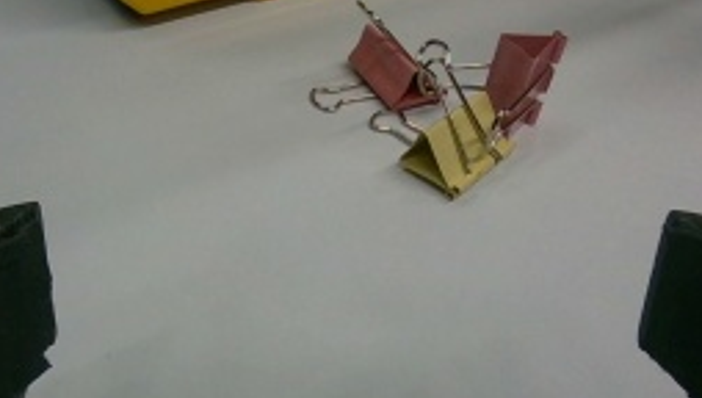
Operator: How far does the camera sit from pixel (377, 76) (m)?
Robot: Roughly 0.271 meters from the viewpoint.
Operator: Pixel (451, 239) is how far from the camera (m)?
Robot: Looks like 0.217 meters.
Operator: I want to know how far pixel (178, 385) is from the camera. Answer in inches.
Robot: Close to 6.4 inches.
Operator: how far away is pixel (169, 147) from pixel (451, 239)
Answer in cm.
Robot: I get 11.4 centimeters.
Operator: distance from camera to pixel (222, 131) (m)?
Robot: 0.246 meters or so.
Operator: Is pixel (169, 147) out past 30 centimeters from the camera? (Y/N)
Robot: N
